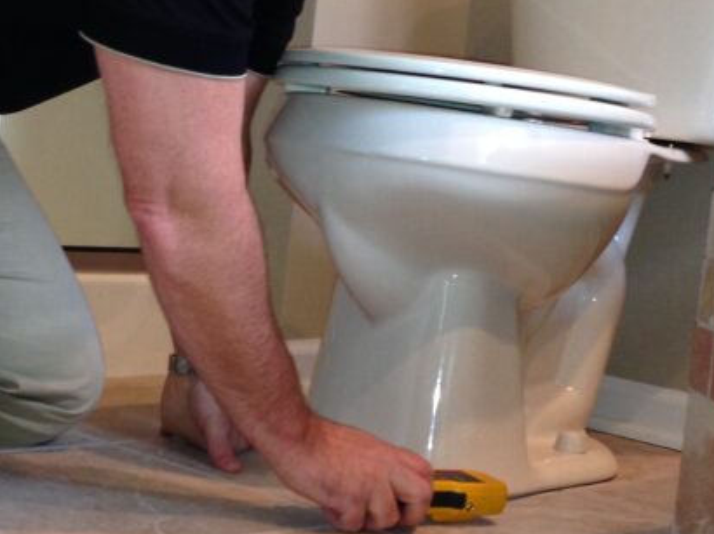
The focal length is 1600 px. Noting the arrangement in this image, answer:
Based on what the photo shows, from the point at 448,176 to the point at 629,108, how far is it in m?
0.25

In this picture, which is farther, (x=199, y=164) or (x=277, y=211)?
(x=277, y=211)

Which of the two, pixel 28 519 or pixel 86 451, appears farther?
pixel 86 451

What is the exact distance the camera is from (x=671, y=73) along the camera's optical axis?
212cm

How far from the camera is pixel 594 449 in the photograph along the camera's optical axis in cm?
203

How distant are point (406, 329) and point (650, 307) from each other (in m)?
0.80

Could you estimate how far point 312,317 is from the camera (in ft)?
8.06

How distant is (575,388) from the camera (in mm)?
2133

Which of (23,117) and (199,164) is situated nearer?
(199,164)

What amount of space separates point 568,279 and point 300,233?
2.43 ft

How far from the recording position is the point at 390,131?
5.18ft

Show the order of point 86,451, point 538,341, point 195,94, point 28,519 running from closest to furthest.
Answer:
point 195,94, point 28,519, point 86,451, point 538,341

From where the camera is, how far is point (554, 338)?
2.14m

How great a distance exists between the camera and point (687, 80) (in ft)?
6.92

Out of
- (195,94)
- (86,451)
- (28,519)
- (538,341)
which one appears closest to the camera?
(195,94)

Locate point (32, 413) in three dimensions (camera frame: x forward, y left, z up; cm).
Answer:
(163, 33, -15)

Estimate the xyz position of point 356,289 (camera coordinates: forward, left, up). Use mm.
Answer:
(1725, 1, -24)

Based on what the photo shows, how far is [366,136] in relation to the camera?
1.59 m

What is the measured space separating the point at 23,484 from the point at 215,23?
586 mm

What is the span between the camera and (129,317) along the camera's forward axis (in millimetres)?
2281

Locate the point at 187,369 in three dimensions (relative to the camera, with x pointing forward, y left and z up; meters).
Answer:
(1.78, 0.19, -0.11)

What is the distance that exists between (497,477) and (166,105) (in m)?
0.75

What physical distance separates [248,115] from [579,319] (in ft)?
2.29
